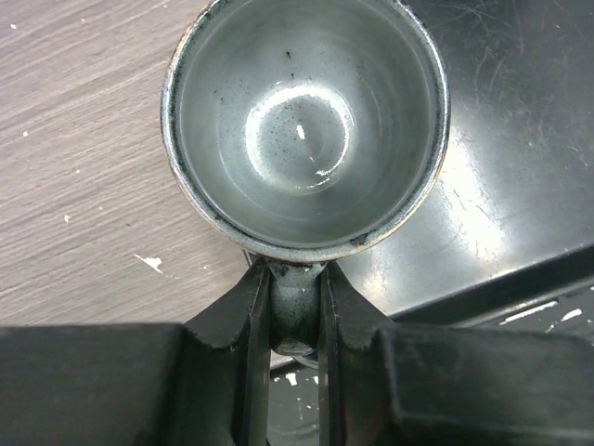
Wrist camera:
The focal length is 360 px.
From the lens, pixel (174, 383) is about 4 centimeters away.
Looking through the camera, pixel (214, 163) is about 12 centimeters away.
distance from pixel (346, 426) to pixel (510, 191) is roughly 23 centimeters
